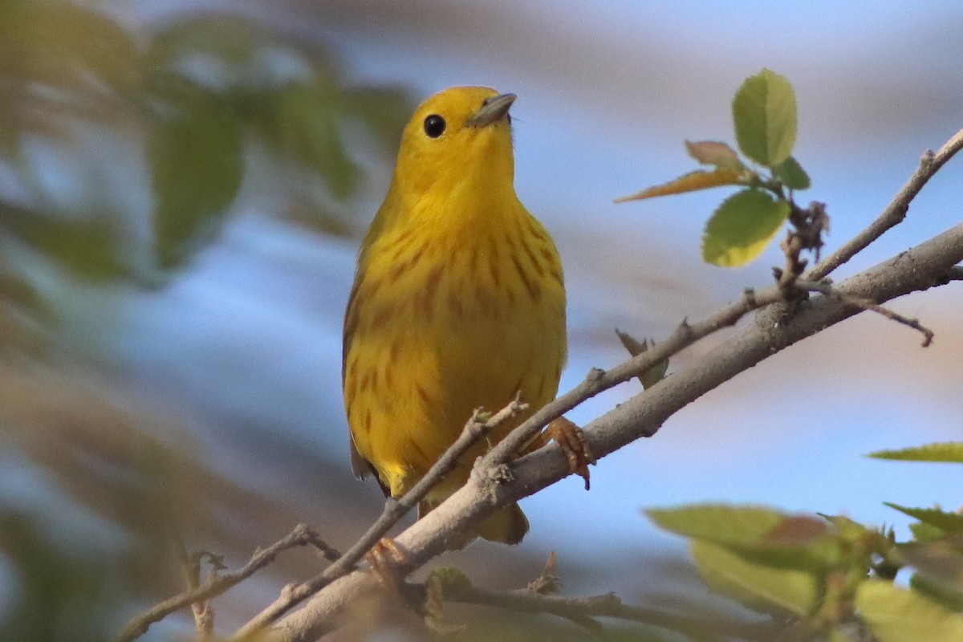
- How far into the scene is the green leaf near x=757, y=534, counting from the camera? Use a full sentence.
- In camera coordinates, the green leaf near x=757, y=534 has a depth of 35.1 cm.
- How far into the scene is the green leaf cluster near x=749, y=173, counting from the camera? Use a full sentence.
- In camera coordinates, the green leaf cluster near x=749, y=173 has a depth of 40.3 cm.
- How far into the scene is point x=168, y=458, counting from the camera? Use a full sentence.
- In camera coordinates, point x=168, y=458 has a depth of 42.5 cm.
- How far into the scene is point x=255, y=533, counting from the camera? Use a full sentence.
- In camera coordinates, point x=255, y=533 has a depth of 58.9 cm.
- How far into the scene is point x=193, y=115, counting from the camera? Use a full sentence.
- In camera coordinates, point x=193, y=115 has a depth of 45.6 cm.
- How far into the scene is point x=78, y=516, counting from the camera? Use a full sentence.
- In camera coordinates, point x=78, y=516 has a depth of 41.1 cm.
